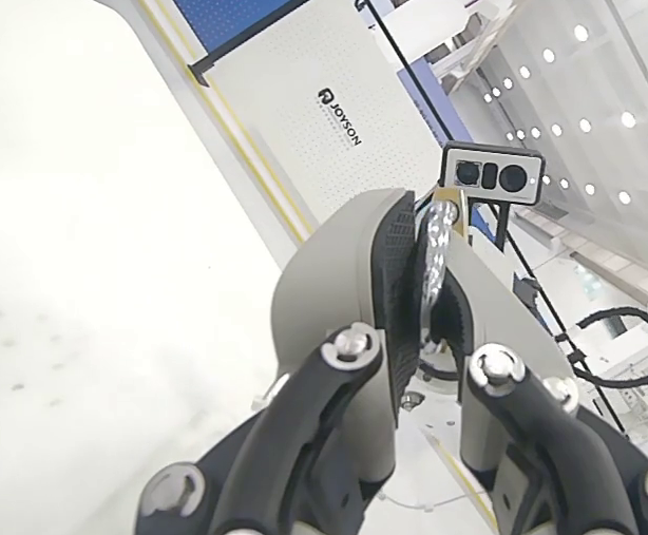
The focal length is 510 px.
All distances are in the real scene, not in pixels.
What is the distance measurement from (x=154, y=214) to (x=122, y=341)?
0.518ft

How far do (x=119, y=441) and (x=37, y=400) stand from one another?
5.8 cm

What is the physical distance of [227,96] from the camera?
10.633 feet

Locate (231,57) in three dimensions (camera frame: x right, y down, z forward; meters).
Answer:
(-0.556, -1.268, 3.145)

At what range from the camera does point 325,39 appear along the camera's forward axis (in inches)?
118.54

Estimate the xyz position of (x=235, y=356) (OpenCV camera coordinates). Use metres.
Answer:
(-0.082, 0.084, 0.511)

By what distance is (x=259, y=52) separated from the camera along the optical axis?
122.35 inches

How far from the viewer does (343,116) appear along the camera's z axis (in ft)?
10.309

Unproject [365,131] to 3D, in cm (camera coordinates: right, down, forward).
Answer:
(25.5, -85.1, 314.4)

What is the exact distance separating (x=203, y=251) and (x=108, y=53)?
0.242 meters

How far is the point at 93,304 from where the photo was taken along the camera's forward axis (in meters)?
0.378

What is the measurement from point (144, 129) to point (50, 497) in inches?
15.60

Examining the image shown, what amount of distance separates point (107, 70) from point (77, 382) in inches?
14.43

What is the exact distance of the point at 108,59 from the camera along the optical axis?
22.65 inches

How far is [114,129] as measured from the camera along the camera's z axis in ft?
1.694

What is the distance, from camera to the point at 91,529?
292mm

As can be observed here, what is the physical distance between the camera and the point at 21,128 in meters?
0.399

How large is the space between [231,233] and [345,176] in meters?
2.688
